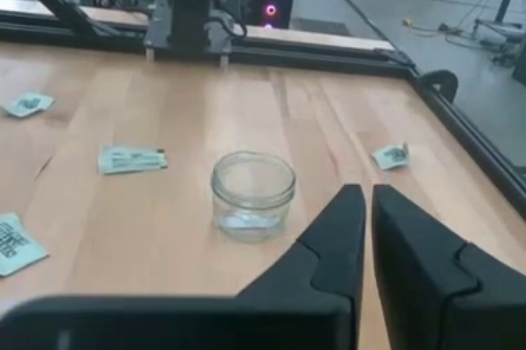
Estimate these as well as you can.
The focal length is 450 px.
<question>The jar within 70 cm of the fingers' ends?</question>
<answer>yes</answer>
